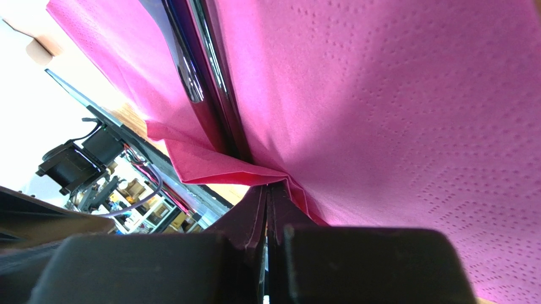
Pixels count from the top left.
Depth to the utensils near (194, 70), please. 106 mm.
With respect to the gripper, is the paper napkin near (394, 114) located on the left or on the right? Right.
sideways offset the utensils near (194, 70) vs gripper Left 28 mm.
